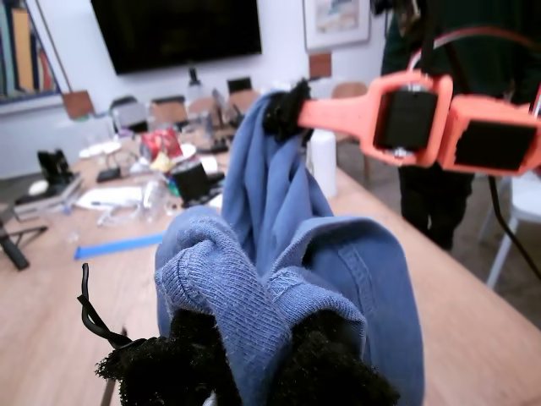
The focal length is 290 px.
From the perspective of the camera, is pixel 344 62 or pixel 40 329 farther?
pixel 344 62

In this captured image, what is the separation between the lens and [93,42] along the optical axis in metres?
2.981

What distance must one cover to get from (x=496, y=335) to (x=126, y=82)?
3.732 metres

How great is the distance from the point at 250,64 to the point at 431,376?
11.388 ft

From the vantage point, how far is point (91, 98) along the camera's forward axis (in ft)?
10.651

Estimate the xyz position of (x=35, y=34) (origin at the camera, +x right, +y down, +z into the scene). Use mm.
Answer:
(-2351, -1657, 2843)

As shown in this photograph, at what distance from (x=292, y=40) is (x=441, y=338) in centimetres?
345.5

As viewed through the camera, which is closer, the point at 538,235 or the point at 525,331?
the point at 525,331

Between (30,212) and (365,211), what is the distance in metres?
1.002

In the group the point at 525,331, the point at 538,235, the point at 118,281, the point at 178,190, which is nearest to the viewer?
the point at 525,331

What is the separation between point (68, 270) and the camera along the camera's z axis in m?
0.659

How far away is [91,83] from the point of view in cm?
317.0

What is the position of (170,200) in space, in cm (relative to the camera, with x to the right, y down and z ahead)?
(-31.4, -0.4, 89.8)

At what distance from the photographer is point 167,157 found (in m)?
1.016

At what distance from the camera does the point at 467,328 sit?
0.430 meters

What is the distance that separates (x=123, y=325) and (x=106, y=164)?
99.3 centimetres

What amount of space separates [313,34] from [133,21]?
1856 mm

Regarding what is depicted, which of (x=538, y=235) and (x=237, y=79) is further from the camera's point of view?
(x=237, y=79)

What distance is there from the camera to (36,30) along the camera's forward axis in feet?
9.282

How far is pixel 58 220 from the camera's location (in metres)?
0.886

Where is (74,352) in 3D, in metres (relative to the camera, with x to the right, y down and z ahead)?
(-0.315, 0.241, 0.463)

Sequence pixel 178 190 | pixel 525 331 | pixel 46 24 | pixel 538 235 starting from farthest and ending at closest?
1. pixel 46 24
2. pixel 538 235
3. pixel 178 190
4. pixel 525 331

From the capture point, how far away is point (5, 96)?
3064 millimetres
